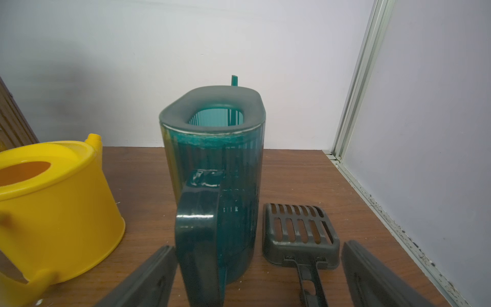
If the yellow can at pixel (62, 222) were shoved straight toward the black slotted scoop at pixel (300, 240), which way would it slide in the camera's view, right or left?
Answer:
right
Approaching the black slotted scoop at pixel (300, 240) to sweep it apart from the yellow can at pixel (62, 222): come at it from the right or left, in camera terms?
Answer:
left
